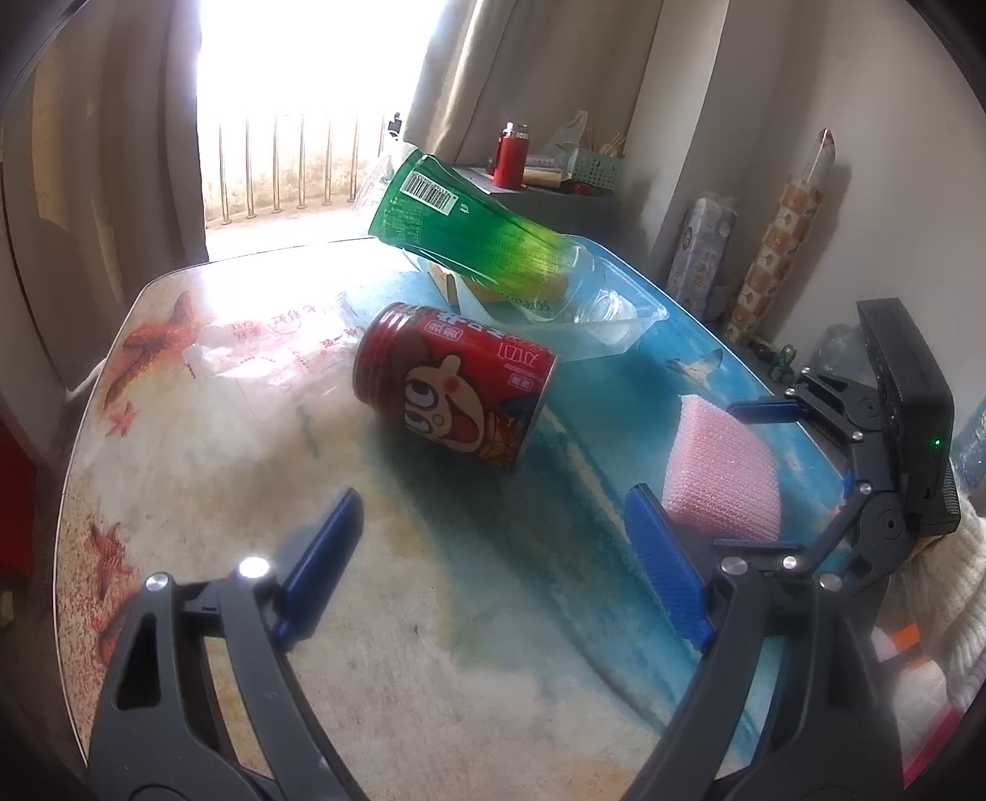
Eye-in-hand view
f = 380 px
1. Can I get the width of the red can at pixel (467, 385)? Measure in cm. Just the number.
5.7
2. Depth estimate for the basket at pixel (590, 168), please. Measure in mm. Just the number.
1059
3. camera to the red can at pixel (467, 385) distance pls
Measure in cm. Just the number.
16.0
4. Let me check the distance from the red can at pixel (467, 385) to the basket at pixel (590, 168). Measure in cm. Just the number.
120.2
